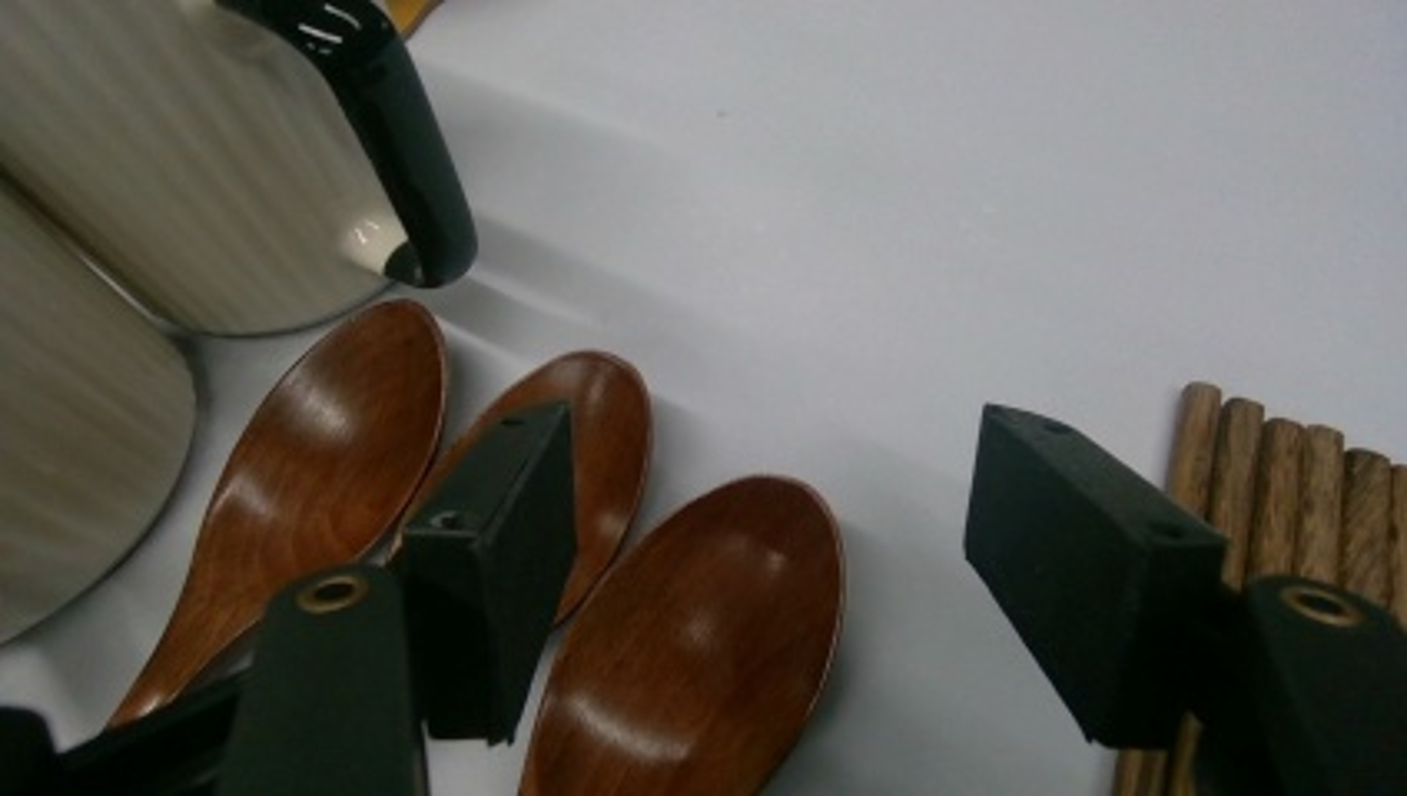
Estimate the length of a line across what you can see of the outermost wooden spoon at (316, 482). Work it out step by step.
Actual span ≈ 7.7 cm
Edge pixels: (208, 669), (420, 305)
Span in pixels = √((420 - 208)² + (669 - 305)²) = 421 px
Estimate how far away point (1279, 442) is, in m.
0.140
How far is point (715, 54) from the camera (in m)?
0.230
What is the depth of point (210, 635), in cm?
12.7
